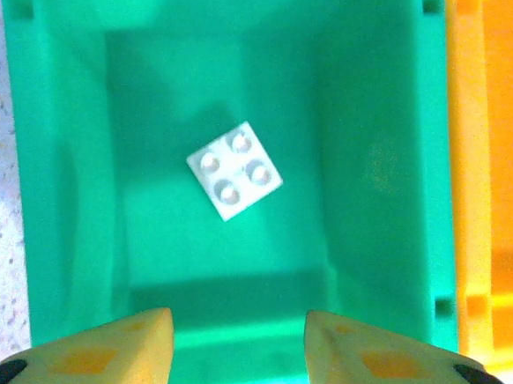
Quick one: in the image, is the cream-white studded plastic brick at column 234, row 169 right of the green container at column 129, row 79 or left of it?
right

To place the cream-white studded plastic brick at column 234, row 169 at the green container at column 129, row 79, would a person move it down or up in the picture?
up

